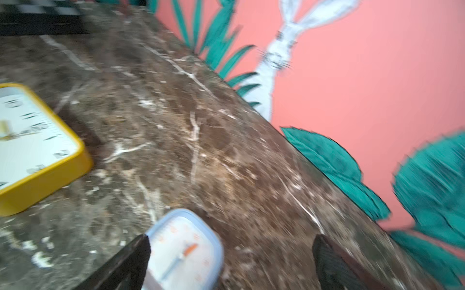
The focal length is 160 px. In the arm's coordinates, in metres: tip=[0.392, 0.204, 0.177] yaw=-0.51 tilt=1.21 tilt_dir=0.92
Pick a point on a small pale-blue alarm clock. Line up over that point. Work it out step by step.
Small pale-blue alarm clock: pixel (183, 251)
Spot straight below the gripper: (191, 270)
Gap right in the picture: about -0.012 m
Gap up in the picture: about 0.017 m
Picture right, in the arm's axes = (cos(yaw), sin(yaw)) = (cos(-0.51), sin(-0.51)) = (0.873, -0.488)
Picture up, in the arm's axes = (-sin(yaw), cos(yaw)) = (0.488, 0.873)
Move = gap right * picture right + gap up * picture up = -0.012 * (0.873, -0.488) + 0.017 * (0.488, 0.873) = (-0.002, 0.021) m
New position = tip + move = (0.392, 0.204) + (-0.002, 0.021) = (0.390, 0.225) m
Distance to move = sqrt((-0.002)^2 + 0.021^2) = 0.021 m
Lined up before moving (within 0.02 m)? 0.021 >= 0.02, so no
